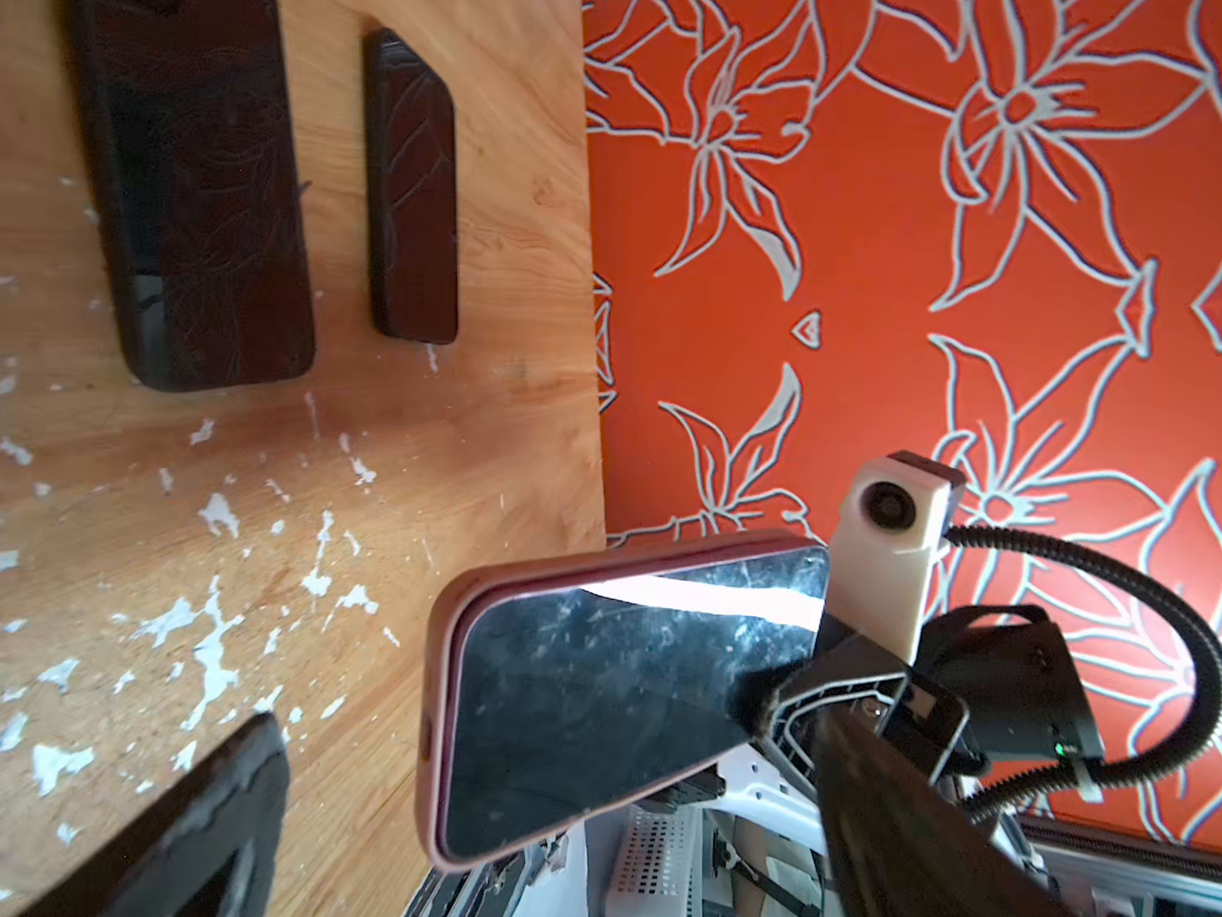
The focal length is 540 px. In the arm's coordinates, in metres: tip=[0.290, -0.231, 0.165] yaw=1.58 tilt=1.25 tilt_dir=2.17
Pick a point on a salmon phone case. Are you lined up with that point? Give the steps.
Salmon phone case: pixel (495, 583)
Spot straight below the gripper: (28, 647)
Error right in the picture ≈ 0.024 m
Error up in the picture ≈ 0.021 m
Picture right, in the arm's axes = (cos(yaw), sin(yaw)) = (cos(1.58), sin(1.58)) = (-0.009, 1.000)
Picture up, in the arm's axes = (-sin(yaw), cos(yaw)) = (-1.000, -0.009)
Move = error right · picture right + error up · picture up = 0.024 · (-0.009, 1.000) + 0.021 · (-1.000, -0.009) = (-0.021, 0.024) m
Goal = tip + move = (0.290, -0.231) + (-0.021, 0.024) = (0.269, -0.207) m
Distance to move = √((-0.021)² + 0.024²) = 0.032 m
Lined up (within 0.02 m)? 0.032 ≥ 0.02, so no
